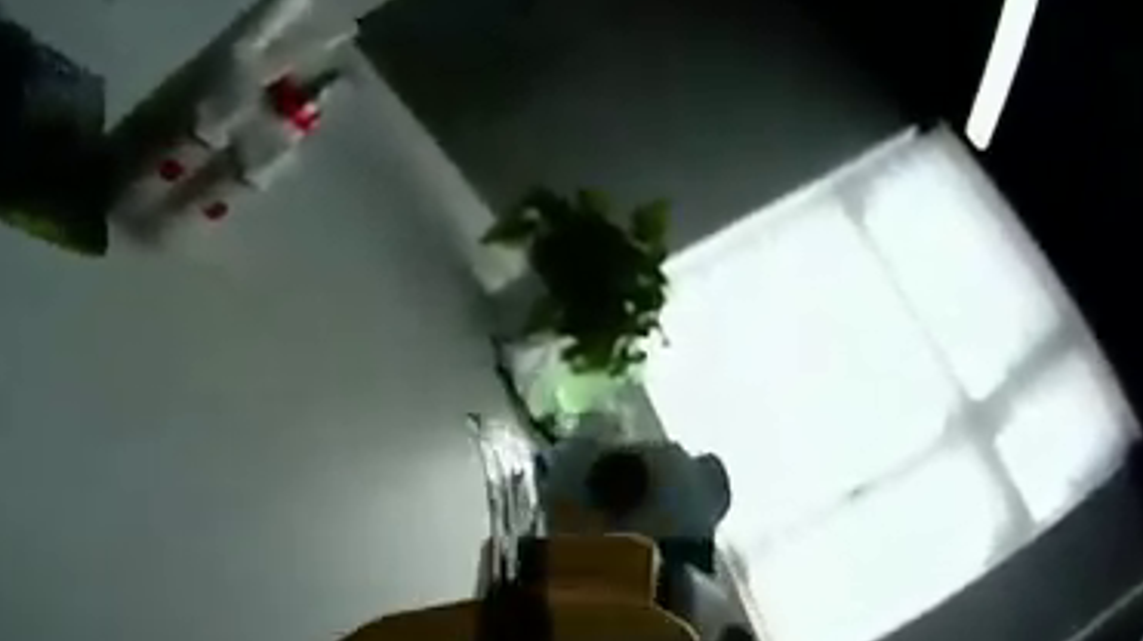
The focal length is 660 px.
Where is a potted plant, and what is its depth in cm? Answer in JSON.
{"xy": [599, 288], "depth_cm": 119.7}
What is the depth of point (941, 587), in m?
1.92
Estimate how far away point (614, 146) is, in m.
3.02
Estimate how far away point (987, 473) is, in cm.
202.0
